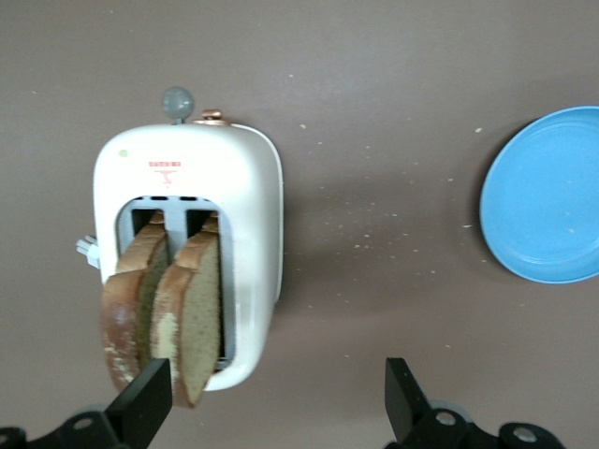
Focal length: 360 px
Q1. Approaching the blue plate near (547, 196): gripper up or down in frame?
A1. up

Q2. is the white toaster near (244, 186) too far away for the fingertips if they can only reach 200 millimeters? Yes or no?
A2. no

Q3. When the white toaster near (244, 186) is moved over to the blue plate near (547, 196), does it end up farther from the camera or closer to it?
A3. farther

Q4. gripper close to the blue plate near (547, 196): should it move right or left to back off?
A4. left

